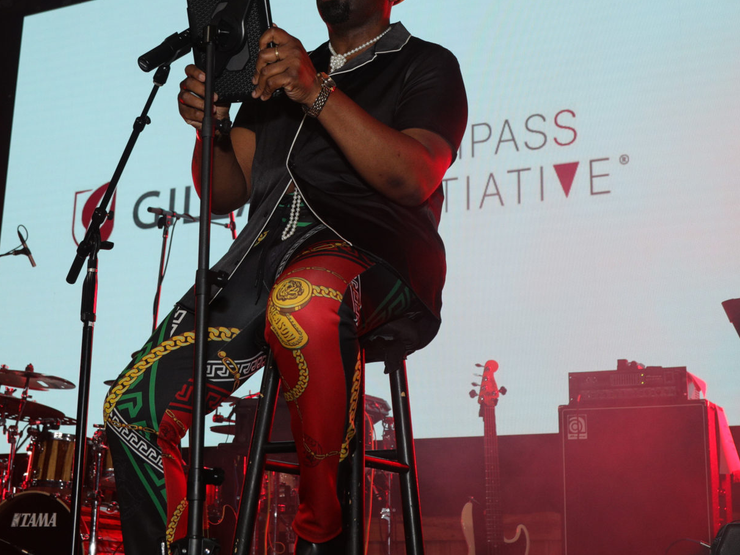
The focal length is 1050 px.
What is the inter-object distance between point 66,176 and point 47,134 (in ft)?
1.07

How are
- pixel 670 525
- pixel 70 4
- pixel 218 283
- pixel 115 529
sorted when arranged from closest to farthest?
pixel 218 283 → pixel 670 525 → pixel 115 529 → pixel 70 4

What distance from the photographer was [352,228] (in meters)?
1.82

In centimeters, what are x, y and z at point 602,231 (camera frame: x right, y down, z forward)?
(101, -20, 455)

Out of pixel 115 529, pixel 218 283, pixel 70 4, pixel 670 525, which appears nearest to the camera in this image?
pixel 218 283

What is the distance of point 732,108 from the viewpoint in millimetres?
4445

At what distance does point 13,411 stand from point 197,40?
11.4 ft

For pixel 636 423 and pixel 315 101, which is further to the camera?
pixel 636 423

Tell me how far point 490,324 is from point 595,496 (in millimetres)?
872

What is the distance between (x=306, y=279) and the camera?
1.74 m

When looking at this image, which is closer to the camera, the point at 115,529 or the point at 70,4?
the point at 115,529

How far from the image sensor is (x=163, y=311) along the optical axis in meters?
5.19

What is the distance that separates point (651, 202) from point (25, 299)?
3.38 meters

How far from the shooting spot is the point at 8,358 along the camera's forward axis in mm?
5694

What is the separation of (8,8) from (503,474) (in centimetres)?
442

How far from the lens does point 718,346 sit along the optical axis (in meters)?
4.30

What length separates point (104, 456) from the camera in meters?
4.53

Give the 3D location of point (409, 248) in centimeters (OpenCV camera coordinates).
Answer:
(7, -5, 188)

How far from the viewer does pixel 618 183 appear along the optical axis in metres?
4.56

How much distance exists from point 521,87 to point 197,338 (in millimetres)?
3566

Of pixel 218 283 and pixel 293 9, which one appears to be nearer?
pixel 218 283

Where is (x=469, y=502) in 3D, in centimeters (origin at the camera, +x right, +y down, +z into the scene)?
(46, 103, 493)

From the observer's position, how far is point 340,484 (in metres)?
1.75
